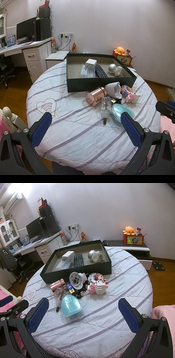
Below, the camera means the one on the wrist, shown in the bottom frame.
Of the pair the white dome-shaped gadget near [76, 280] and the silver-and-white figurine near [96, 256], the one farther out is the silver-and-white figurine.
The depth of the point at [31, 318] is 6 cm.
The pink-and-white brick model near [98, 283] has a depth from the camera of 22 cm.
